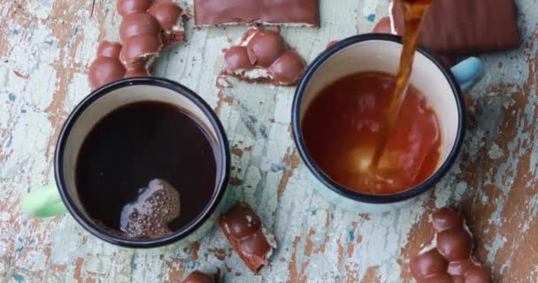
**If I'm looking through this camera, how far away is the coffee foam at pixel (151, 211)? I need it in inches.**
20.8 inches

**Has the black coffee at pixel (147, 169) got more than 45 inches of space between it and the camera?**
no

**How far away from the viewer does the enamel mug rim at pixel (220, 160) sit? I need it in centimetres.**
51.6 centimetres

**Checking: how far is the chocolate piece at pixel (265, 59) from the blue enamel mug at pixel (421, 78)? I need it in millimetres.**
90 millimetres

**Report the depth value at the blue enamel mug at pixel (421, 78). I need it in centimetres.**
52.1 centimetres

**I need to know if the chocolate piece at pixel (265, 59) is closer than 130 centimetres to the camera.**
yes

